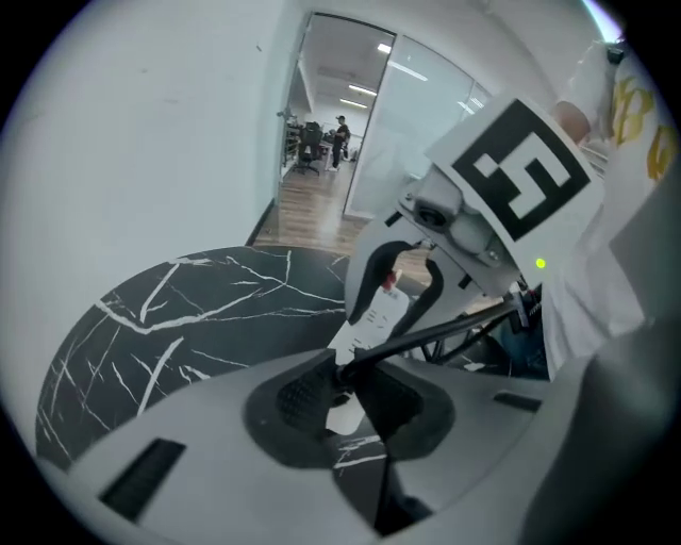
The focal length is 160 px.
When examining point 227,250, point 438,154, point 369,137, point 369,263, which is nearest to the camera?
point 438,154

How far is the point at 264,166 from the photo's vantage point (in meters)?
1.230

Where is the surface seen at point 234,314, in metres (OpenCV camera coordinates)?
(-0.122, 0.048, 0.163)

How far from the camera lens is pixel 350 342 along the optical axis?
0.143 metres

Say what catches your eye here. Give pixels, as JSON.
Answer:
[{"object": "plug", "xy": [344, 376]}]

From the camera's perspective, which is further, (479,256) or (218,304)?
(218,304)

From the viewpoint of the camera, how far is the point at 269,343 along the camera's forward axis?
15.2 centimetres

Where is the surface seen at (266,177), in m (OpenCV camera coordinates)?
(-0.745, -0.969, 1.389)

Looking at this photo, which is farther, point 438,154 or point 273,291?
point 273,291

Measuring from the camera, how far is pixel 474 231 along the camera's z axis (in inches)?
3.00

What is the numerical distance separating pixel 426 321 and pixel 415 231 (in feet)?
0.220

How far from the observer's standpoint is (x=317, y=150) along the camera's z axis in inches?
123.64

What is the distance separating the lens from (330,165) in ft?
11.695

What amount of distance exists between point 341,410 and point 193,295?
0.694 feet

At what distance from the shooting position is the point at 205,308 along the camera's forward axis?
15.6 centimetres

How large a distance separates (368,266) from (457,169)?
0.091 meters

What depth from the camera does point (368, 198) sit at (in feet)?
6.679

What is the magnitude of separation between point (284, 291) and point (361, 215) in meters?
2.197
